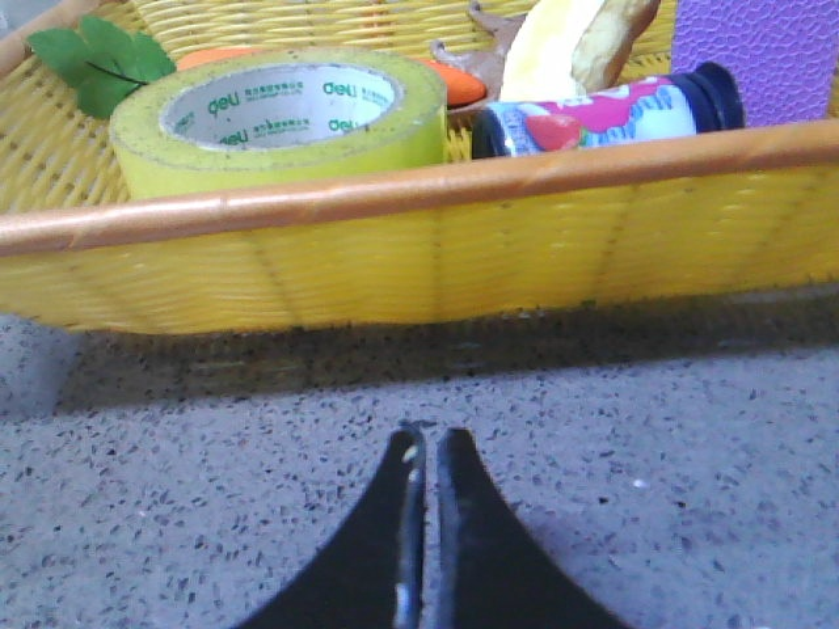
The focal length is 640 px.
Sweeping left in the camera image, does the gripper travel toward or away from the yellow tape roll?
toward
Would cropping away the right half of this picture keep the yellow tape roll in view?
yes
